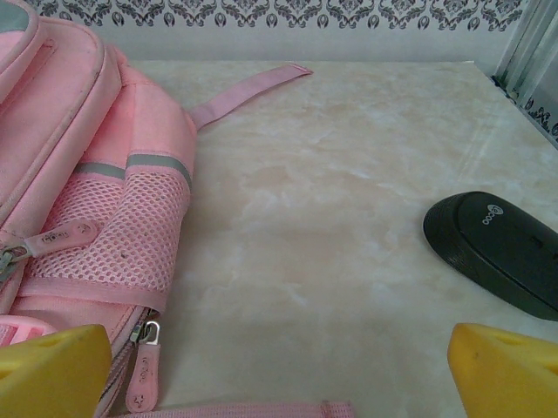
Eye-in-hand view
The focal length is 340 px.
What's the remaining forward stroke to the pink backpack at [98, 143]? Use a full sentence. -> The approach depth from the fingertips to the pink backpack is about 5.6 inches.
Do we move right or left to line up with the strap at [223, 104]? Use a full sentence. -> Horizontally, the strap at [223, 104] is offset from the gripper to the left.
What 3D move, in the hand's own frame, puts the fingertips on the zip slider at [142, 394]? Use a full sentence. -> Measured from the fingertips in the gripper's frame, the zip slider at [142, 394] lies 2.5 inches to the left, 2.7 inches down and 1.4 inches forward.
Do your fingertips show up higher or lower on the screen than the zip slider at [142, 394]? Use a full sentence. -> In the shot, the fingertips appear higher than the zip slider at [142, 394].
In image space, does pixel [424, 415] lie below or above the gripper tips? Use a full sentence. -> In the 2D image, pixel [424, 415] is below the gripper tips.
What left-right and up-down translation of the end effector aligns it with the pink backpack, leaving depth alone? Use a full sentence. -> Centering the claw on the pink backpack means moving it 4.5 inches to the left and 0.7 inches up.
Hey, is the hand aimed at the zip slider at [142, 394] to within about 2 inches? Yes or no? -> no
